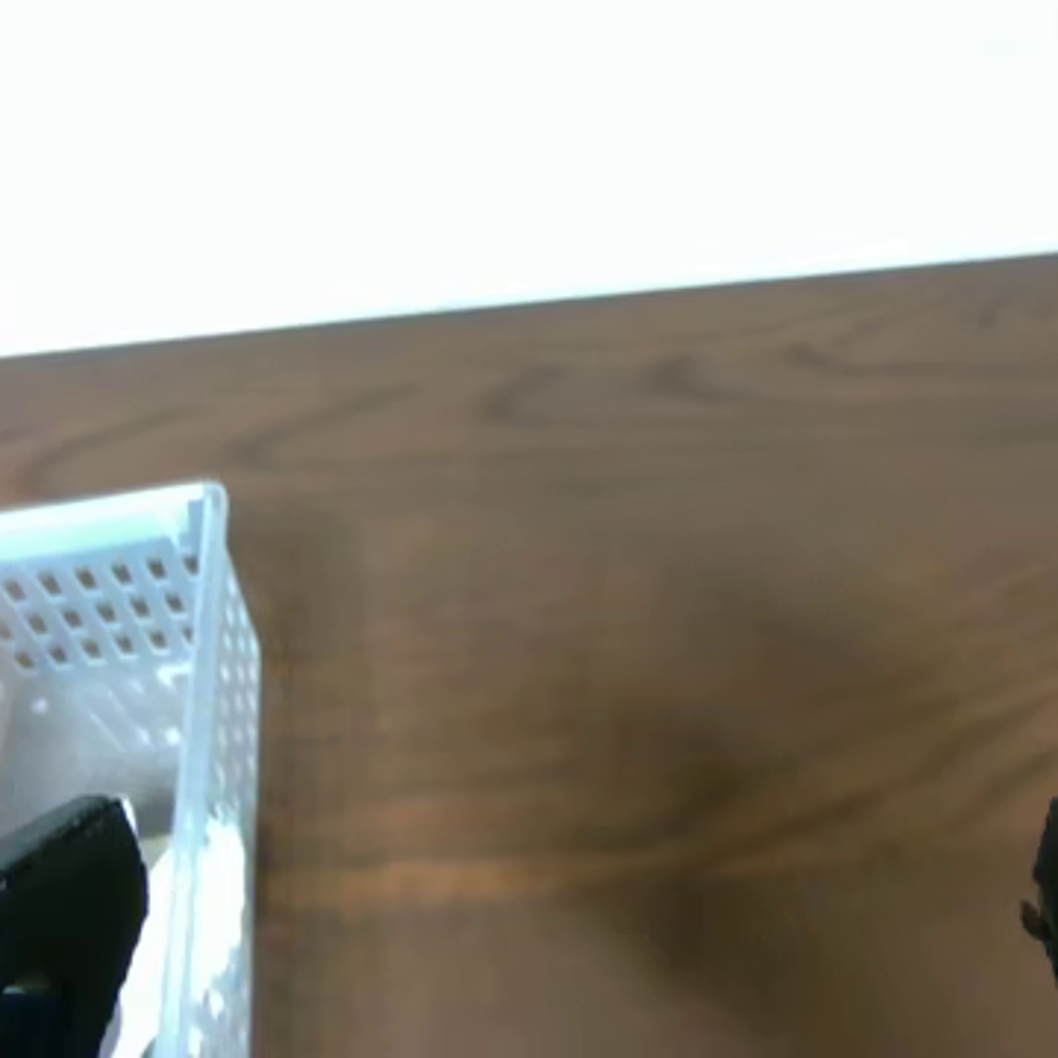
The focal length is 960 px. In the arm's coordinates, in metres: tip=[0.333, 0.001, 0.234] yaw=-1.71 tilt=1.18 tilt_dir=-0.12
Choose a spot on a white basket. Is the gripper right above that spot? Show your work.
White basket: pixel (39, 677)
Where the gripper would land: below the picture
Gap right in the picture ≈ -0.231 m
Gap up in the picture ≈ 0.181 m
Picture right, in the arm's axes = (cos(yaw), sin(yaw)) = (cos(-1.71), sin(-1.71)) = (-0.139, -0.990)
Picture up, in the arm's axes = (-sin(yaw), cos(yaw)) = (0.990, -0.139)
Move = gap right * picture right + gap up * picture up = -0.231 * (-0.139, -0.990) + 0.181 * (0.990, -0.139) = (0.211, 0.204) m
Target = tip + move = (0.333, 0.001) + (0.211, 0.204) = (0.544, 0.205) m
Distance to move = sqrt(0.211^2 + 0.204^2) = 0.293 m
Lined up (within 0.02 m)? 0.293 >= 0.02, so no
